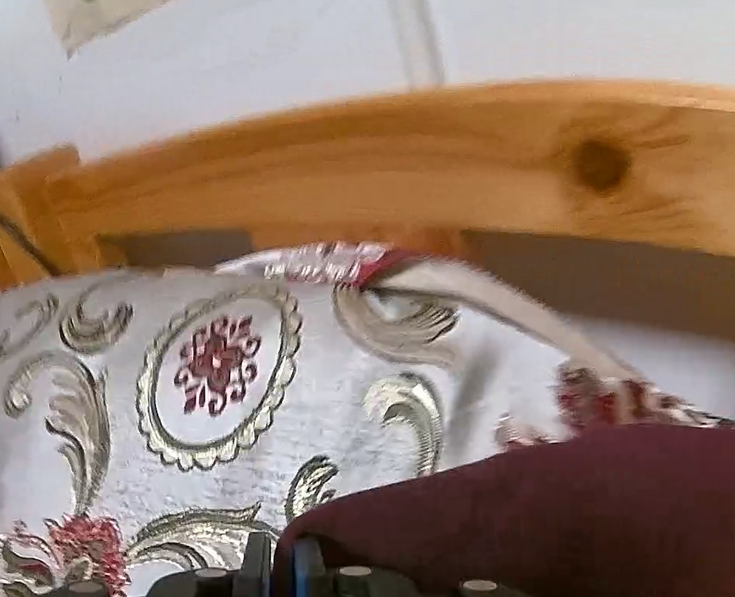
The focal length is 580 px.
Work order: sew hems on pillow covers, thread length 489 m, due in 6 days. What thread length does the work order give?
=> 489 m
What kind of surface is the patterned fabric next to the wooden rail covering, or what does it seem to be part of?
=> Apparently a bed or sofa
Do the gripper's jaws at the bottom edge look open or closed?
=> Closed, or nearly so
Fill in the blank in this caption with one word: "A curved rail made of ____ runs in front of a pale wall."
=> Wood
What's the distance from my viewpoint to the spot at (172, 425)? Report lengths in centimeters. Format: JSON
=> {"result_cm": 21.4}
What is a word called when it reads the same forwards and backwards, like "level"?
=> A word that reads the same in both directions is called a palindrome.
What is the Euclidean distance between the spot at (717, 181) and the curved pine bed rail seen at (429, 159)? Report lengths in centimeters. Format: JSON
=> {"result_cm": 11.0}
